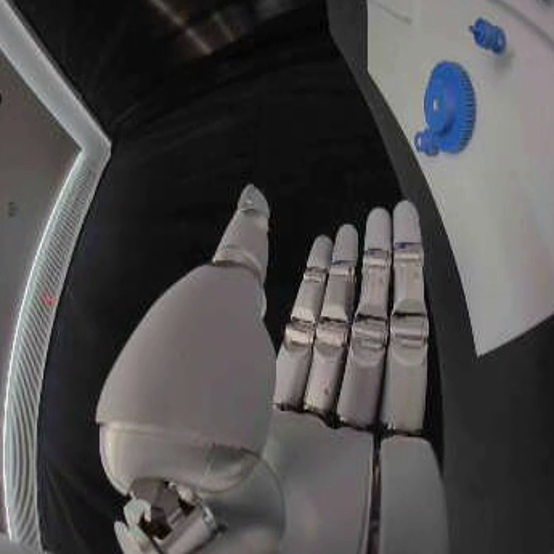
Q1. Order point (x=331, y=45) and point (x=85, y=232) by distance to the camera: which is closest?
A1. point (x=331, y=45)

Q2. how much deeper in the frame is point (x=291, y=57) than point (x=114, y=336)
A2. 27 centimetres

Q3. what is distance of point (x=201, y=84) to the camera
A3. 120 centimetres

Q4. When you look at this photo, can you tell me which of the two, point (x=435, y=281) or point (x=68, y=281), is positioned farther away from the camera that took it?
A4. point (x=68, y=281)

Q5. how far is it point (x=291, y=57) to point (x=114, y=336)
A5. 154 centimetres

